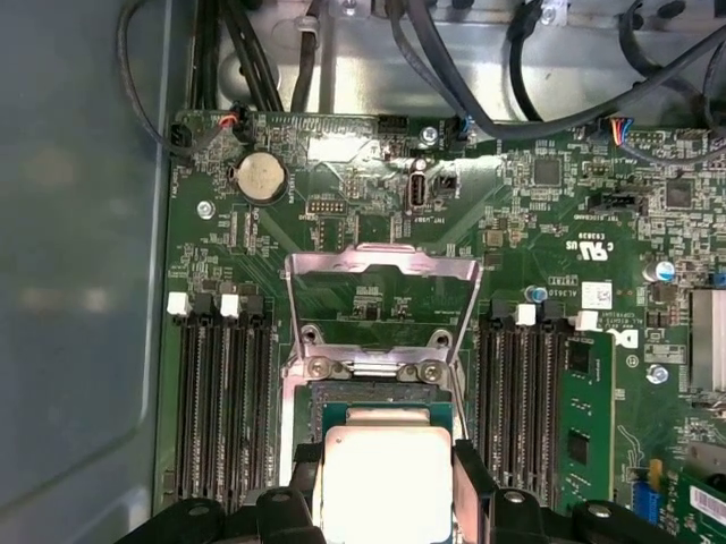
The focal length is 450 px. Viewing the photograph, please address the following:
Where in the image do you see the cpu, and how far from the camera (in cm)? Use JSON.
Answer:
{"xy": [386, 482], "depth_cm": 14.6}

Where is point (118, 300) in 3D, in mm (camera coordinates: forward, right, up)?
(160, -87, -9)

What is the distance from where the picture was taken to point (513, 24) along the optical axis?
8.17 inches

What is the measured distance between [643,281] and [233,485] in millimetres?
194

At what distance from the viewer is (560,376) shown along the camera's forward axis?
18.4 centimetres

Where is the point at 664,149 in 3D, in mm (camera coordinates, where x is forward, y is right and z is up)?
(195, 133, 56)

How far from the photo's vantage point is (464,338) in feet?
0.62

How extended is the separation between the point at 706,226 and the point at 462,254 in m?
0.11

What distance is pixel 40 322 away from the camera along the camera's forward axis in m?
0.12

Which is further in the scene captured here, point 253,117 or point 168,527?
point 253,117

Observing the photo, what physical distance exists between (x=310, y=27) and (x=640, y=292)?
0.19 m

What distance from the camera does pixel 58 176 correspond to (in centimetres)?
12.5

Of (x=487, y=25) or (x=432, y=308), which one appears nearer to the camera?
(x=432, y=308)

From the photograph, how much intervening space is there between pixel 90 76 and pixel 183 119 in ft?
0.18

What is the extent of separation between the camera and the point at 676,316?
7.50 inches

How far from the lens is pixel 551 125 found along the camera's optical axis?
18.7cm

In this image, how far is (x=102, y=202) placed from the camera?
0.15 metres

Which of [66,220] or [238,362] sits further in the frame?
[238,362]
